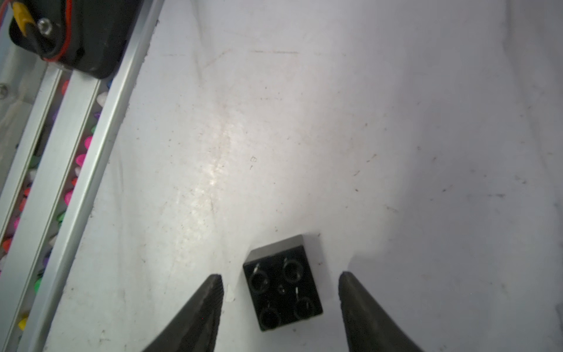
the black lego brick camera range ... 4 in.
